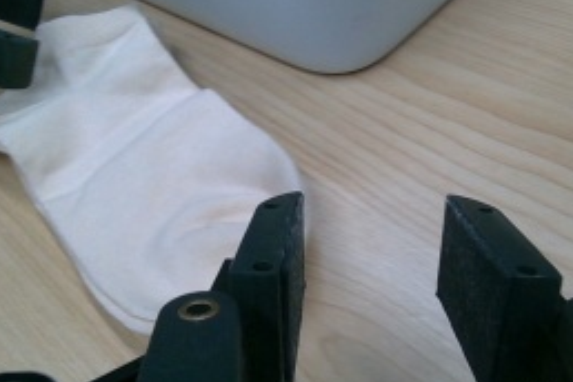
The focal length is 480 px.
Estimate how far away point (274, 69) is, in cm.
22.2
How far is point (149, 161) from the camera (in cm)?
17.7
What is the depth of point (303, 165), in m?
0.18
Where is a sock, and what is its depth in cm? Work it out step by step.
Location: (149, 169)
Endpoints: (54, 232), (192, 85)
Size in pixels = √((192 − 54)² + (232 − 85)²) = 202 px
True size ≈ 7.9 cm
Distance from the camera = focal length × true size ÷ size in pixels = 480 × 7.9 ÷ 202 = 18.8 cm
